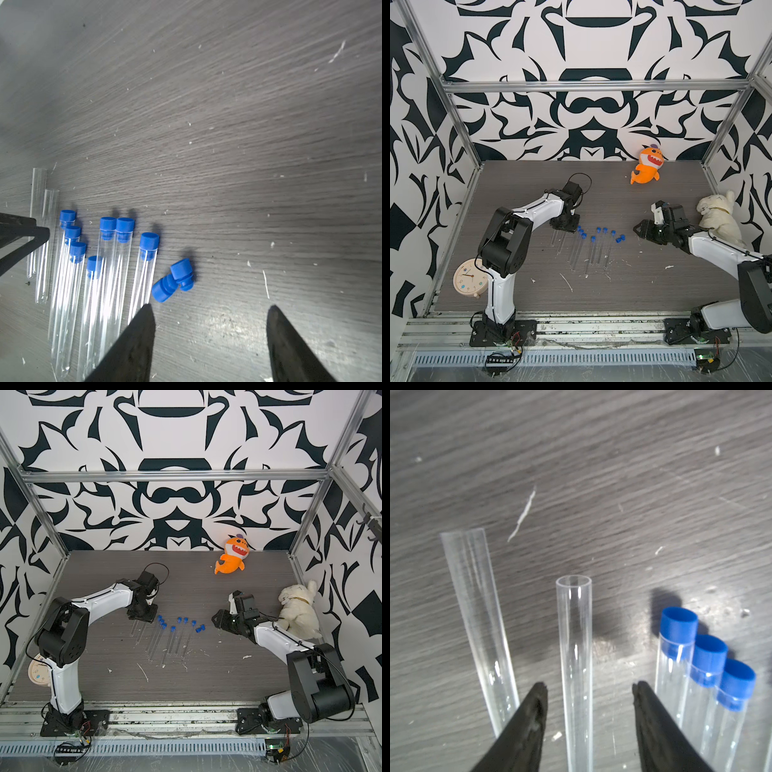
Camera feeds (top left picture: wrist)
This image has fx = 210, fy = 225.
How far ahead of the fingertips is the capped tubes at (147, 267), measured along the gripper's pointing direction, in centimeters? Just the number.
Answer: 8.8
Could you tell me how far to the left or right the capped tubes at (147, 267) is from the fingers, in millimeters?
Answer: left by 67
